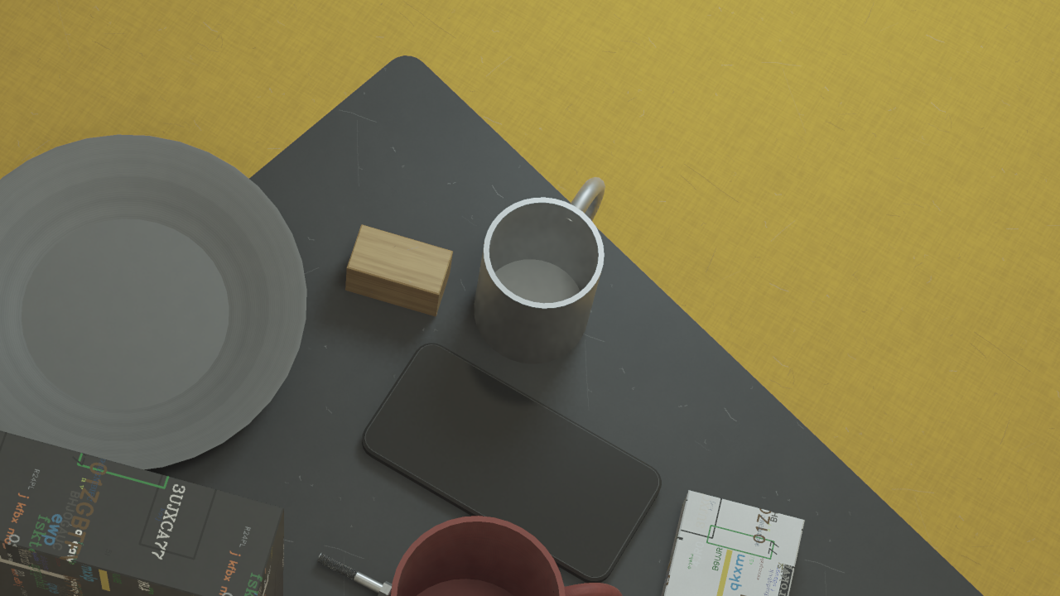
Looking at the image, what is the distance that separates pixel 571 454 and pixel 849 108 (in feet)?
0.936

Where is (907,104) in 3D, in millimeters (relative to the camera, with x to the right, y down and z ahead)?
(228, -117, 1736)

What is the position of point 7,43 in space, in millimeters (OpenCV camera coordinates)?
(-310, -151, 1702)

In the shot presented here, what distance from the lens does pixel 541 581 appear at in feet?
5.019

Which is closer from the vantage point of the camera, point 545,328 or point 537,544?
point 537,544

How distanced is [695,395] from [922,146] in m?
0.217

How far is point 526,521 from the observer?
1.605 meters

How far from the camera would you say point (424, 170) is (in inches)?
66.62

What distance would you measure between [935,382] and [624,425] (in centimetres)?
18.5

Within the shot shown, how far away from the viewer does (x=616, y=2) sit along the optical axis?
5.729 feet

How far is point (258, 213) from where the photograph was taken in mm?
1650

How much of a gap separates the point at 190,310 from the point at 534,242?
7.89 inches

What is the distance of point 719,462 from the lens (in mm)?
1637

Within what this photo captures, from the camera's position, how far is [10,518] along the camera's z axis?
140.3cm

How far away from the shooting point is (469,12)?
1.735 meters

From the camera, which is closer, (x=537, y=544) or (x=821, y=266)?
(x=537, y=544)
